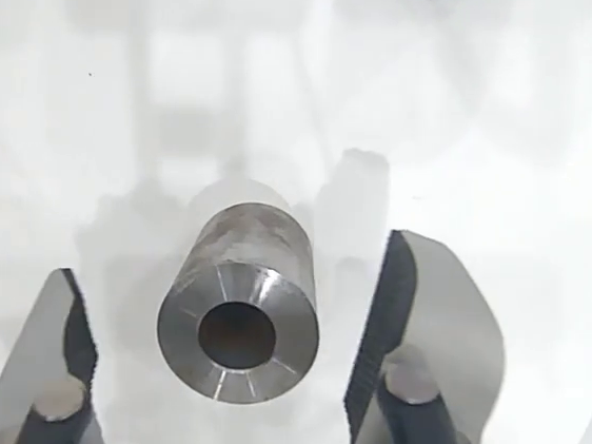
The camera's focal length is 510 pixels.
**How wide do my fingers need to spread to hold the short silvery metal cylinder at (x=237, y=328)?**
Just about 3.7 centimeters.

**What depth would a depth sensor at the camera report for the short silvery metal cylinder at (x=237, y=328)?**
It's roughly 12.5 centimeters from the lens.

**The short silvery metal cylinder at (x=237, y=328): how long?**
Looks like 5.6 centimeters.

